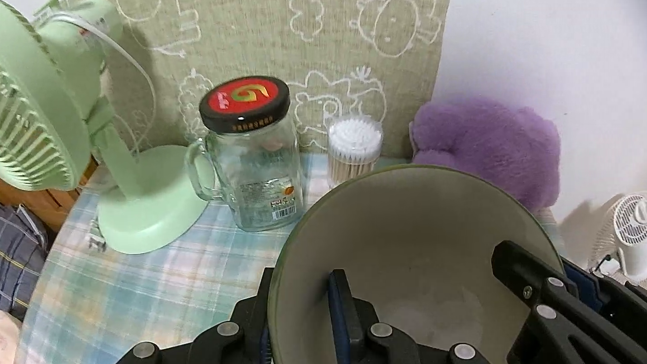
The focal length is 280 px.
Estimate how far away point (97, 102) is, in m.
0.216
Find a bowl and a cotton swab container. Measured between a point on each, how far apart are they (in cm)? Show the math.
Bowl: at (413, 236), depth ≈ 13.5 cm
Cotton swab container: at (353, 136), depth ≈ 27.3 cm
Difference across the image ≈ 8.5 cm
Depth difference = 27.3 - 13.5 = 13.8 cm
Distance = sqrt(difference across the image^2 + depth difference^2) = sqrt(8.5^2 + 13.8^2) = 16.2 cm
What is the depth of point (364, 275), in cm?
13.5
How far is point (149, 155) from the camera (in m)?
0.352
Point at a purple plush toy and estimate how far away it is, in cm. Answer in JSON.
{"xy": [511, 148], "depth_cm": 23.1}
